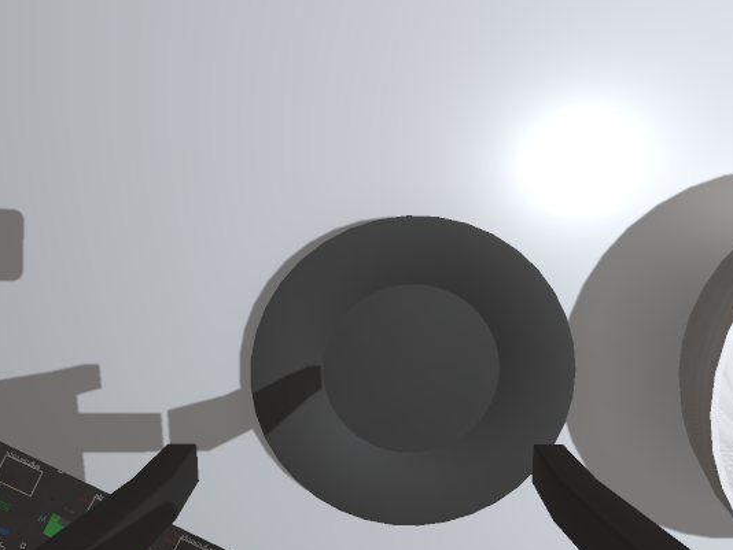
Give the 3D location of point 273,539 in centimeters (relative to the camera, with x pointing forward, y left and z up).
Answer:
(28.3, 5.5, -15.7)

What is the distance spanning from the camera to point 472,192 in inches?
9.74

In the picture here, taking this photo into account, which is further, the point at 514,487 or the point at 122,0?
the point at 514,487

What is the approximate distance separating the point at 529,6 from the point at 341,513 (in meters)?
0.297

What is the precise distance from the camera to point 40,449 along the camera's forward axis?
272 mm

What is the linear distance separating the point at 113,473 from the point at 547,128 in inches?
12.18

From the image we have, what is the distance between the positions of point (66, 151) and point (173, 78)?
0.068m

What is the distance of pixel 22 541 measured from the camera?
1256mm

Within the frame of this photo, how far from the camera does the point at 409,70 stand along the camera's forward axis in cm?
23.6

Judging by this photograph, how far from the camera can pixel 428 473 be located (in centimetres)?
26.6

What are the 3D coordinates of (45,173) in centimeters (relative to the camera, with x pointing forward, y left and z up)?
(24.4, 16.8, 5.4)

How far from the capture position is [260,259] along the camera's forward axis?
0.253 metres

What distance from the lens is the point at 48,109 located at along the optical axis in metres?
0.239

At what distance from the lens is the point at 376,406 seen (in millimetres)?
264

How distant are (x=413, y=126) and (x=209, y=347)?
0.537ft

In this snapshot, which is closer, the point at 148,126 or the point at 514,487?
the point at 148,126
